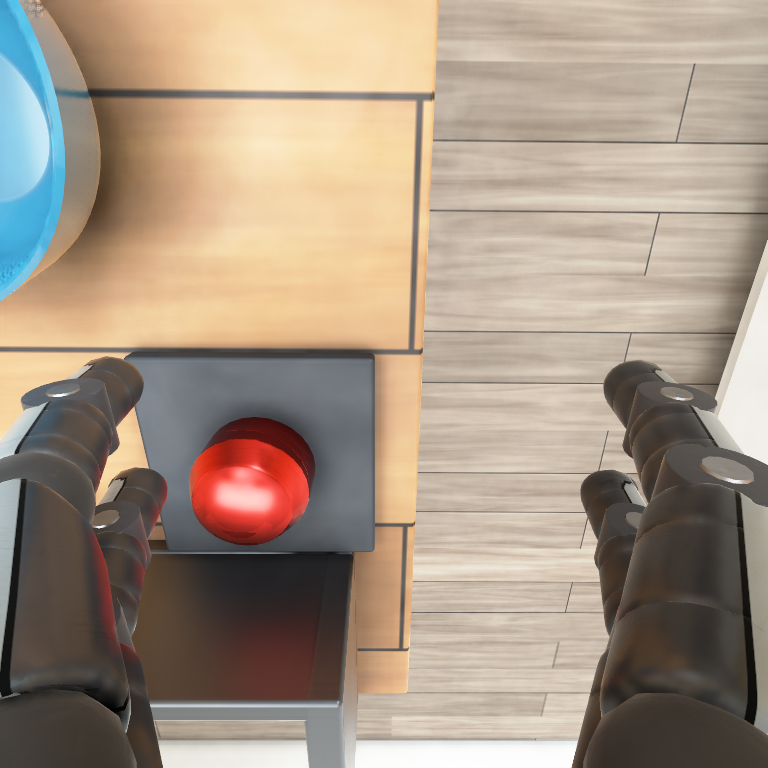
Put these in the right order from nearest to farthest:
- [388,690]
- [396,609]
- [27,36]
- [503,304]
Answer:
[27,36]
[396,609]
[388,690]
[503,304]

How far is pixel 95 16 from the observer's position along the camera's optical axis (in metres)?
0.14

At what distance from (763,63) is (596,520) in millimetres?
1149

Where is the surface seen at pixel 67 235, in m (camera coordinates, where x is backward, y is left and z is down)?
(-0.129, 0.092, -0.043)

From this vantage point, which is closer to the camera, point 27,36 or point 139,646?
point 27,36

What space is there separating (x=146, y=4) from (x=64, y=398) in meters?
0.13

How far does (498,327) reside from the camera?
102.6cm

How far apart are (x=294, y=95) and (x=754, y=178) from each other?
1.14 m

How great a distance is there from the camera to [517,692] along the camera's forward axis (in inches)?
60.64

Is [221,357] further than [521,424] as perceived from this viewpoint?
No

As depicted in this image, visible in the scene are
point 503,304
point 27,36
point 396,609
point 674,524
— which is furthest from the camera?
point 503,304

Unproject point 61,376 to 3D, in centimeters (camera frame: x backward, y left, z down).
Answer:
(-18.7, 13.6, -0.3)

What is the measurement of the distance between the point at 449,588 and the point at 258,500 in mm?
1341

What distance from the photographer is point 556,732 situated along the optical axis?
5.350 ft

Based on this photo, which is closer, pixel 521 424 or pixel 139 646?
pixel 139 646

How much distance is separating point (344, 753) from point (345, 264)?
18.2 cm

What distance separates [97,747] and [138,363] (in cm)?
16.0

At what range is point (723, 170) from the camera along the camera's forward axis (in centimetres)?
89.9

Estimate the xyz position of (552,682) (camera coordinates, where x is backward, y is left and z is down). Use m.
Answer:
(-1.520, -0.578, 1.023)

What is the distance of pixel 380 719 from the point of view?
1.60 m

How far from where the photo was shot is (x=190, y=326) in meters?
0.18

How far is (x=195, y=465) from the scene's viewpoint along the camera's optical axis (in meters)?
0.17

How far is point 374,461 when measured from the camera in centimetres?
19.5
